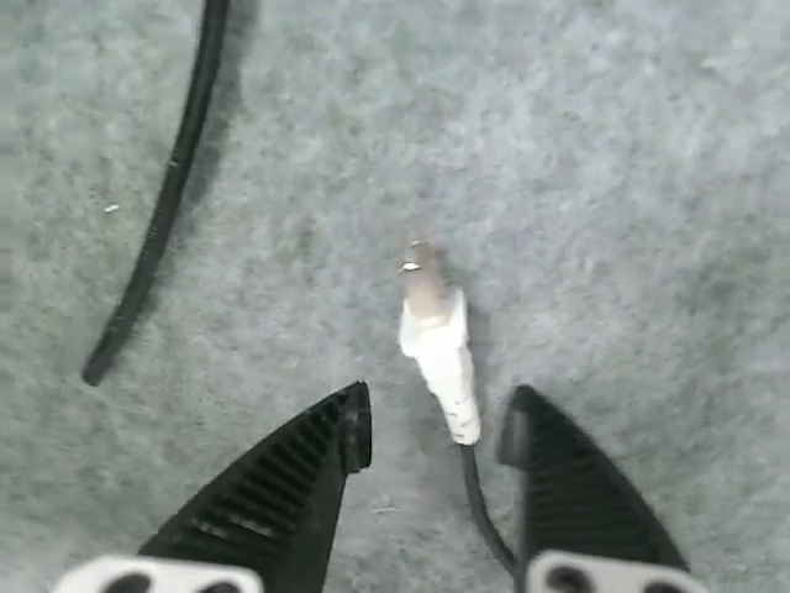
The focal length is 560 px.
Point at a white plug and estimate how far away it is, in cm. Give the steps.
Pixel: (435, 334)
Opposite edges: (401, 348), (466, 340)
Apparent span = √((466 − 401)² + (348 − 340)²) = 65 px
Physical span ≈ 1.7 cm
Distance = focal length × physical span ÷ apparent span = 560 × 1.7 ÷ 65 = 14.6 cm
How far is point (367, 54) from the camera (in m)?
0.12
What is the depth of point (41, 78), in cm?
12.2
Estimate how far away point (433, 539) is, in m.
0.18
